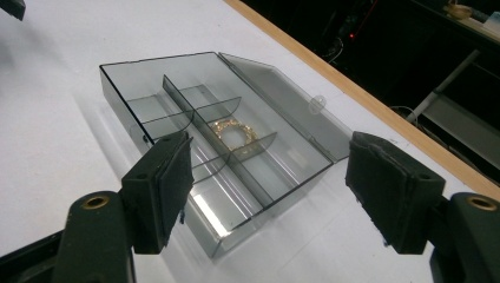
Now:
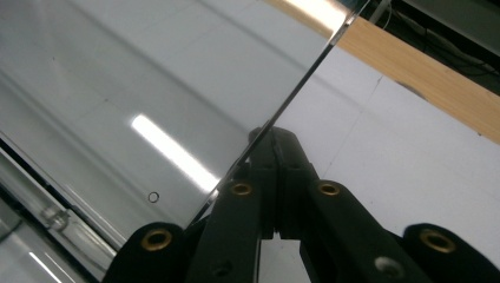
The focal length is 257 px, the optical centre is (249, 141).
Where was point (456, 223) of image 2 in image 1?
hidden
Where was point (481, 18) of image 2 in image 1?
[497, 146]
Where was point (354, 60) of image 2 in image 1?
[394, 133]
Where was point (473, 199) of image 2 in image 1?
hidden
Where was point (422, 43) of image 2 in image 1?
hidden
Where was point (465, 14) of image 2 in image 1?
[482, 140]
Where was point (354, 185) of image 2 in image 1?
hidden
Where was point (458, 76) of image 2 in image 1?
[457, 159]
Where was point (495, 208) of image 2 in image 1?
hidden
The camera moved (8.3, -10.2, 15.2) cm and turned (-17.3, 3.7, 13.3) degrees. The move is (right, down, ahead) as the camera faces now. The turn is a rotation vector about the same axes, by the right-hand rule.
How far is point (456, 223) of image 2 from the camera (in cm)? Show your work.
Match in image 1: hidden, so can't triangulate
Depth ≈ 14.4 cm
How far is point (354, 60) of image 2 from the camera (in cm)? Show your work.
Match in image 1: (394, 133)
Lens distortion: small
Without the rotation = (394, 133) rotated by (17.3, -3.7, -13.3) degrees = (368, 21)
Shift in y = 21 - 60 = -39 px
Pixels from centre = 21 - 141 = -120 px
Depth = (focal length × move down - pixels from centre × move ahead) / shift = (257 × (-10.2) - (-120) × 15.2) / (-39) = (-2621.4 - (-1824)) / (-39) = -797.4 / (-39) = 20.4 cm
